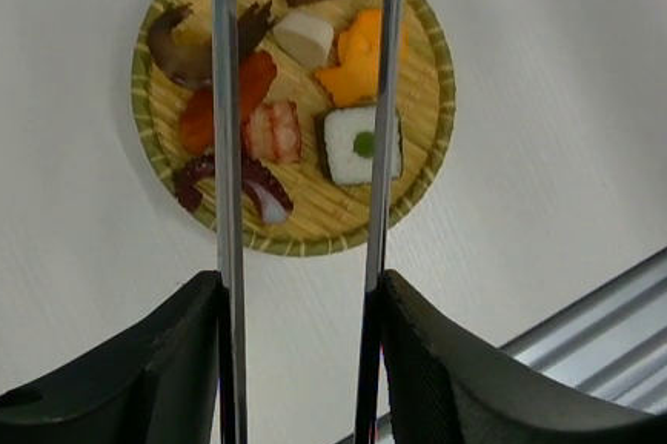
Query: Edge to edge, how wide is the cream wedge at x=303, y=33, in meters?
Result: 0.03 m
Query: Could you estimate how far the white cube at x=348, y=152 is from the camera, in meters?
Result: 0.31 m
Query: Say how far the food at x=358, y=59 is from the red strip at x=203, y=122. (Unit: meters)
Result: 0.09 m
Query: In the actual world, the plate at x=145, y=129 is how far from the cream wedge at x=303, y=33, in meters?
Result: 0.09 m
